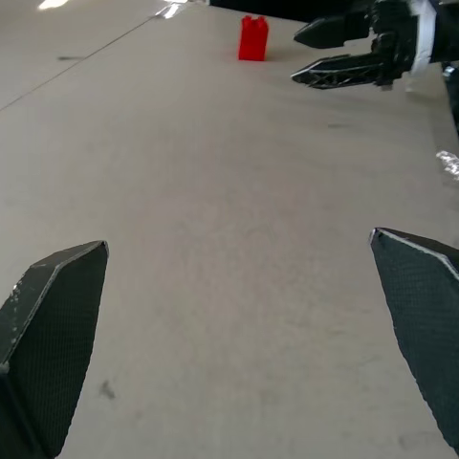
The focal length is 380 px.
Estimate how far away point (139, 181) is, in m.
0.253
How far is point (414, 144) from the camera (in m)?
0.295
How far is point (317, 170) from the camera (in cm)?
26.8
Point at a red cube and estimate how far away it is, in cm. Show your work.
Position in the image: (252, 38)
Opposite edges: (250, 60), (255, 18)
Size in the image = sqrt((255 - 250)**2 + (60 - 18)**2) = 42 px
Actual size ~ 4.3 cm
Distance from the camera = focal length * actual size / size in the image = 380 * 4.3 / 42 = 38.9 cm
